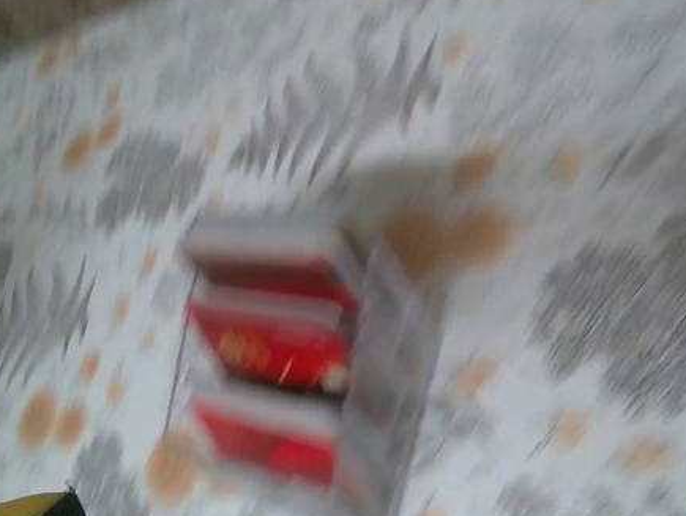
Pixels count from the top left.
The spot at pixel (163, 26) sits 55.5cm from the camera.
The estimated depth of the spot at pixel (177, 295) from the camera is 39.7cm.
How much farther the spot at pixel (142, 314) is than the spot at pixel (229, 448) from the camera: 13.8cm.
